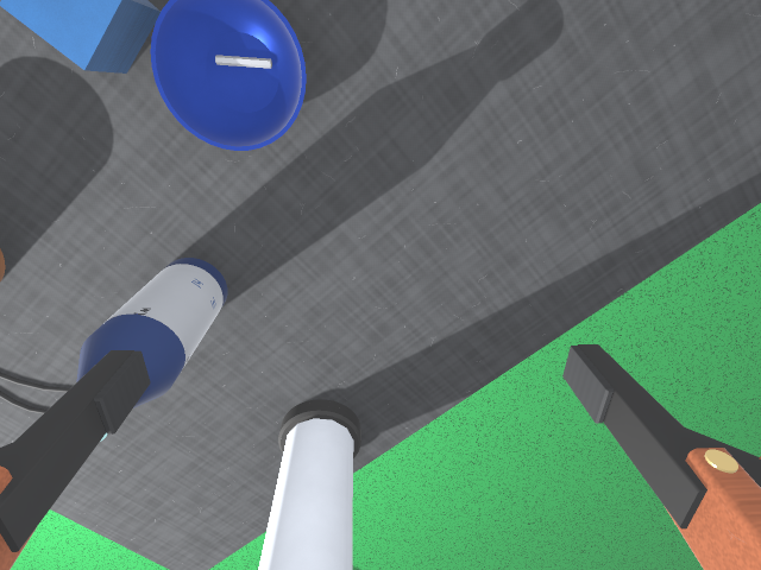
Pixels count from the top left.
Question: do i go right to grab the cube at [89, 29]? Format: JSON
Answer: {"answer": false}

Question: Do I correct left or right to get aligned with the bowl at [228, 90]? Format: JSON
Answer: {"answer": "left"}

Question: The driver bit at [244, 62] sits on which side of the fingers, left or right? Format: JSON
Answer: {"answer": "left"}

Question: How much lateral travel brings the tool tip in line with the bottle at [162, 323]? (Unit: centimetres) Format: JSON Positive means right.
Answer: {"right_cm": -13.6}

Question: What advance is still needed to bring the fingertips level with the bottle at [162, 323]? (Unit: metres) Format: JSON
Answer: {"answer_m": 0.157}

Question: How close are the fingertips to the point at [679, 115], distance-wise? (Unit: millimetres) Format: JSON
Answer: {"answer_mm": 372}

